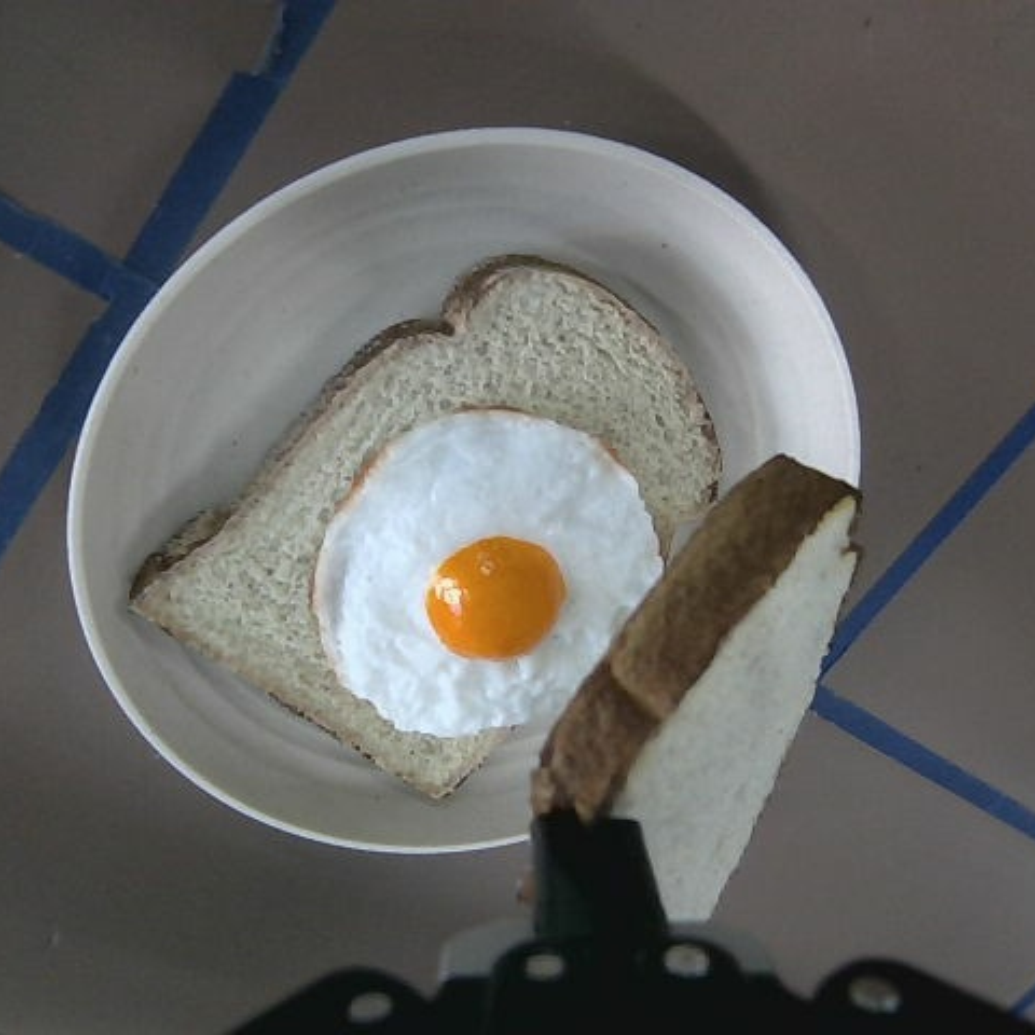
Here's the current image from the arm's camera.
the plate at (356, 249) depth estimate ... 222 mm.
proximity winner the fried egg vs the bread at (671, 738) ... The bread.
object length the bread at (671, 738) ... 67 mm.
